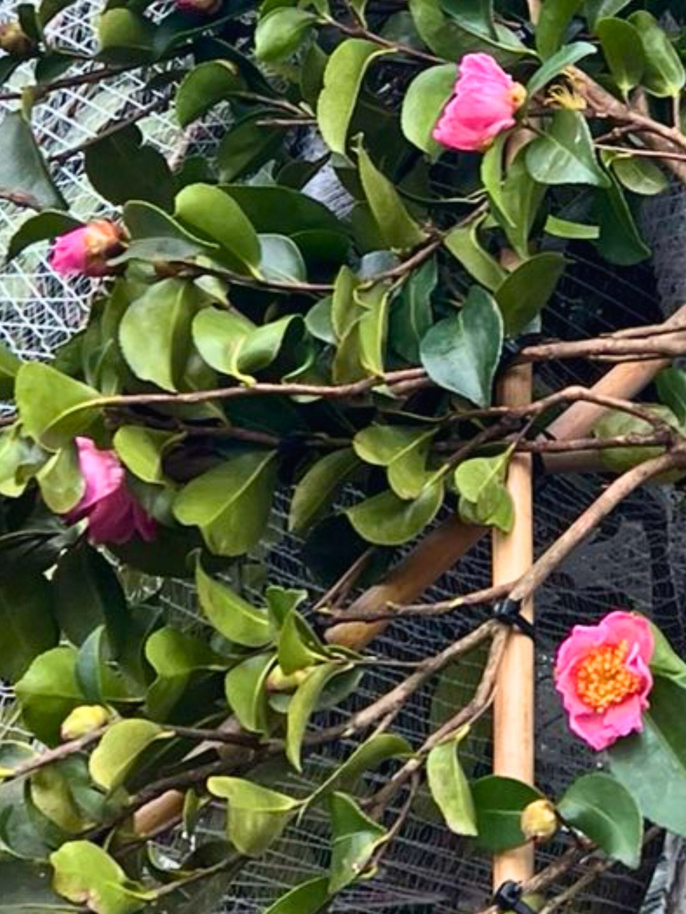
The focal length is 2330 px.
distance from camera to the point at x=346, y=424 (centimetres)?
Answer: 123.3
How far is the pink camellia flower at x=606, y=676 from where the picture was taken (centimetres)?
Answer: 108.8
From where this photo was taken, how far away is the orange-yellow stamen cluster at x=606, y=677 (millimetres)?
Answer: 1088
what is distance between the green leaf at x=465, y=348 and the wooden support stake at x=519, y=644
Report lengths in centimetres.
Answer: 15.4
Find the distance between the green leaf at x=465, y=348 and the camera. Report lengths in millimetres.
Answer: 1182
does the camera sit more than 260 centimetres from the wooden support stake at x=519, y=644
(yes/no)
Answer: No.
